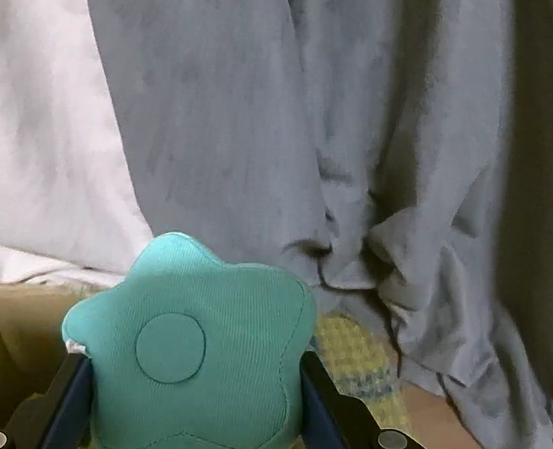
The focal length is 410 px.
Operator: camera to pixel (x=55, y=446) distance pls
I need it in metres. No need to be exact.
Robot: 0.07 metres
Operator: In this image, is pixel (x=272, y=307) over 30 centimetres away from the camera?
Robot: no
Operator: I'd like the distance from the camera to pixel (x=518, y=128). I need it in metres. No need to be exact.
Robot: 0.37 metres
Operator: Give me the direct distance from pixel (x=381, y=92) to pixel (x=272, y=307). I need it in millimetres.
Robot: 333 millimetres
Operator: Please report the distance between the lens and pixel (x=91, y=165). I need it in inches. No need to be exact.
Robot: 15 inches
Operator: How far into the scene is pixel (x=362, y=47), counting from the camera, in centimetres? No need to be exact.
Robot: 36 centimetres
